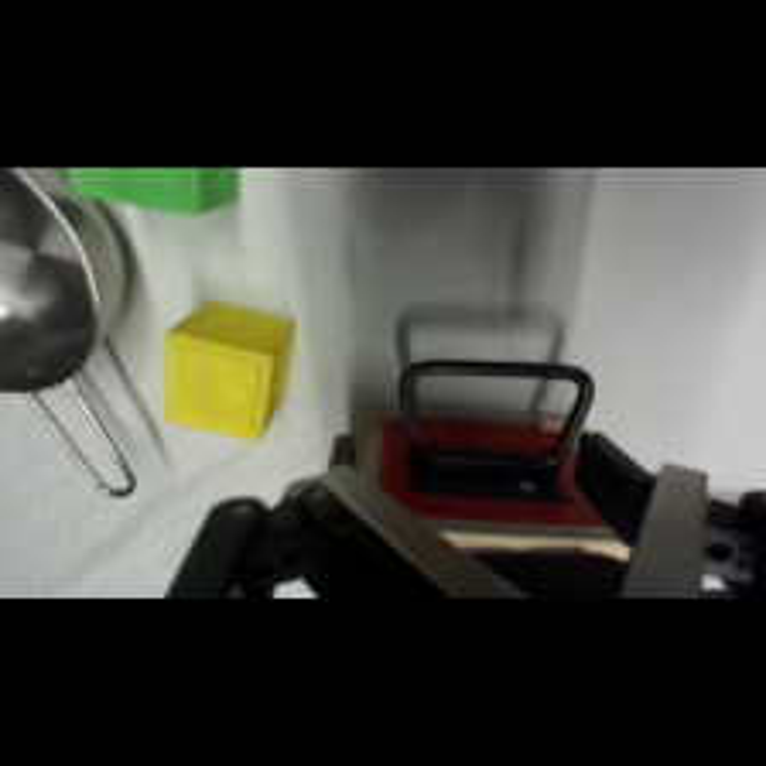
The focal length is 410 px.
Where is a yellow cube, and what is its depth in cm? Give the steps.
Location: (227, 364)
Edges: (212, 428), (239, 307)
Size in pixels = √((239 - 212)² + (428 - 307)²) = 124 px
True size ≈ 7.3 cm
Depth = focal length · true size / size in pixels = 410 · 7.3 / 124 = 24.1 cm
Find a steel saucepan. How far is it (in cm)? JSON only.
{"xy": [63, 265], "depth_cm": 25.1}
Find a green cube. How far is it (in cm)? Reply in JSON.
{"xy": [176, 189], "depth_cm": 18.3}
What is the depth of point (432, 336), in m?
0.265
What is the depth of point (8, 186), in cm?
23.1
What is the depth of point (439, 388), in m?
0.281
